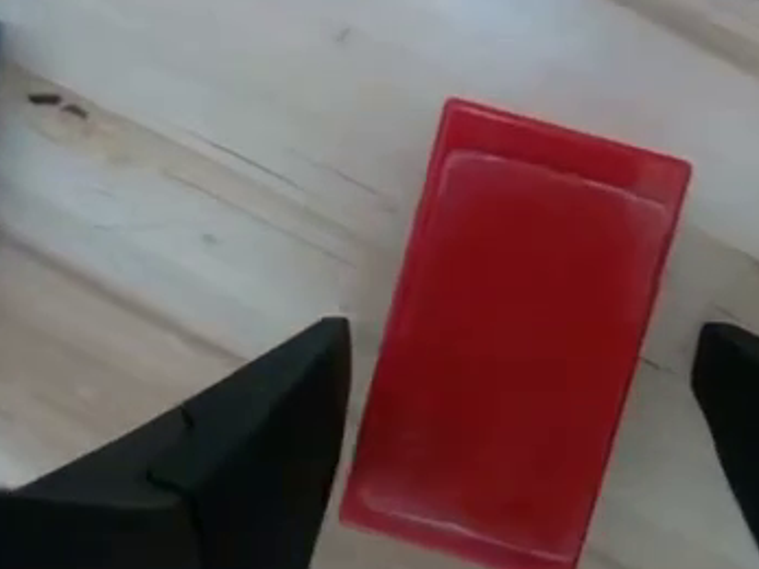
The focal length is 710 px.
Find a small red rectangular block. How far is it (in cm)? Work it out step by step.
Pixel: (515, 340)
Edges: (452, 553), (570, 129)
Apparent size = sqrt((570 - 452)^2 + (553 - 129)^2) = 440 px
True size: about 5.4 cm
Depth = focal length * true size / apparent size = 710 * 5.4 / 440 = 8.7 cm
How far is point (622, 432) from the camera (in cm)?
9.9
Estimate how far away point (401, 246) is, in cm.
9.8
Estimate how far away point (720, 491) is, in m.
0.099
